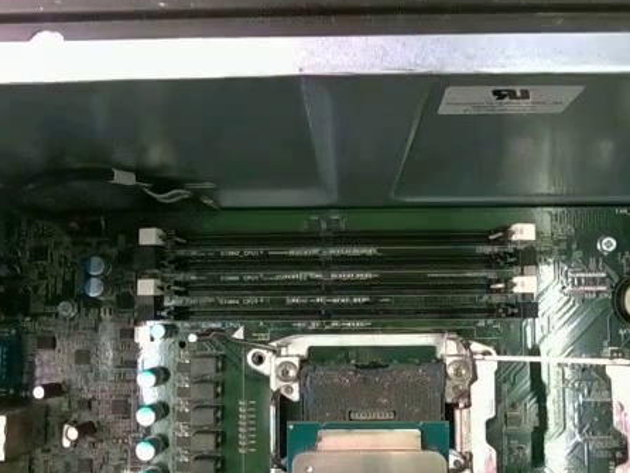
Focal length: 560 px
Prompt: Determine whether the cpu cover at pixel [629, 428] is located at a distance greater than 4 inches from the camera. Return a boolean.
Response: True

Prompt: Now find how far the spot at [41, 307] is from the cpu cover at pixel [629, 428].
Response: Approx. 9 inches

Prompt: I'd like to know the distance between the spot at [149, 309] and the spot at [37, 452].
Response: Approx. 3 inches

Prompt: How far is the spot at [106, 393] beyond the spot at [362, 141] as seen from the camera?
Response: Approx. 3 inches

